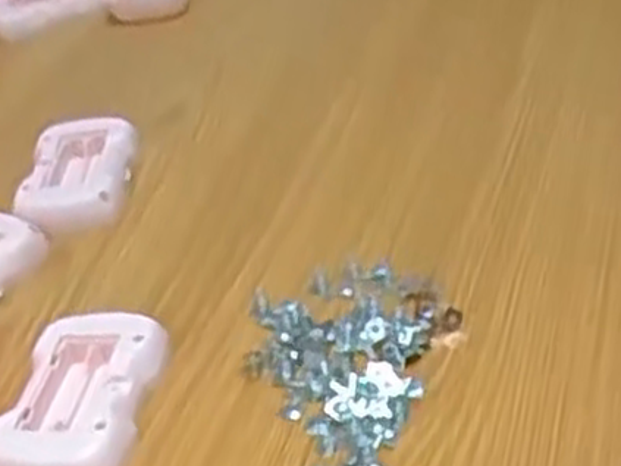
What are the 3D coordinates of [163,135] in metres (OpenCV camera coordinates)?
(-0.086, -0.057, 0.655)

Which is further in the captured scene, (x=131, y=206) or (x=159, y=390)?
(x=131, y=206)

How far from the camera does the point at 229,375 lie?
1.472ft

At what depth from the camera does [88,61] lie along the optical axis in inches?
28.56

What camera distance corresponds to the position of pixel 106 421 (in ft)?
1.364

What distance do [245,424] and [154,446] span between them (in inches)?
1.39

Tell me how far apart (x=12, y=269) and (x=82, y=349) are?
0.087m

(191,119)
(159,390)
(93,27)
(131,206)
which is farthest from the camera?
(93,27)

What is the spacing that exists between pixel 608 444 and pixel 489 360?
6.5cm

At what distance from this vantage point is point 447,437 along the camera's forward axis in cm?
40.2

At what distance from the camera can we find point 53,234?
55.2 centimetres

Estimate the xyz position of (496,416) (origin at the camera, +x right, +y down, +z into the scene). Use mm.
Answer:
(70, 69, 404)

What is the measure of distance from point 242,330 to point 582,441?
0.153 meters

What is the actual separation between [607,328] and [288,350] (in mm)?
130

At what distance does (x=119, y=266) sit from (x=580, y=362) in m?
0.230

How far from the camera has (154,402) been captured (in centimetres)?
44.0

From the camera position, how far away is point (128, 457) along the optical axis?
0.415m

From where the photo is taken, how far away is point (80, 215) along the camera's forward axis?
553 millimetres

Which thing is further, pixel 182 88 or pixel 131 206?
pixel 182 88

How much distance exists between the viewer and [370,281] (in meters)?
0.487

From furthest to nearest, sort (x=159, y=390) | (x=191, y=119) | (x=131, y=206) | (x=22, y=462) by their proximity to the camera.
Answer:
(x=191, y=119)
(x=131, y=206)
(x=159, y=390)
(x=22, y=462)

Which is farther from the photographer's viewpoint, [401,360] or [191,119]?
[191,119]

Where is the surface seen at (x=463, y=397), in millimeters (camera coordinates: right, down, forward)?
(59, 63, 416)
